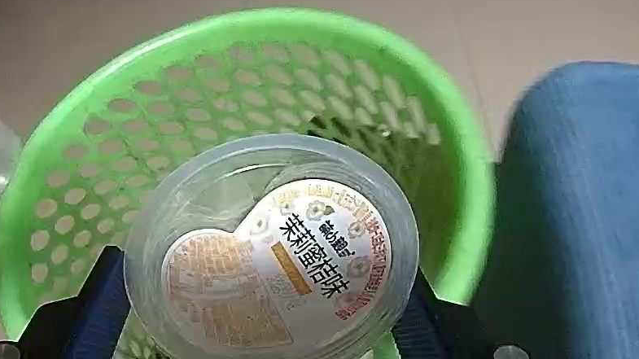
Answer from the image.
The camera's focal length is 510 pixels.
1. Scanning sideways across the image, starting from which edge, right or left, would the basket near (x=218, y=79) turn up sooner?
left
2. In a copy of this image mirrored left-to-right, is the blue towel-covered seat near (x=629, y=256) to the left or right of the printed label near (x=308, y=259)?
left
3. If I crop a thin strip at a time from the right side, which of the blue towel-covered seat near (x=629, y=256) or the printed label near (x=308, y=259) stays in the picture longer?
the printed label
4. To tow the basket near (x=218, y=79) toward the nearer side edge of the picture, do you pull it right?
no
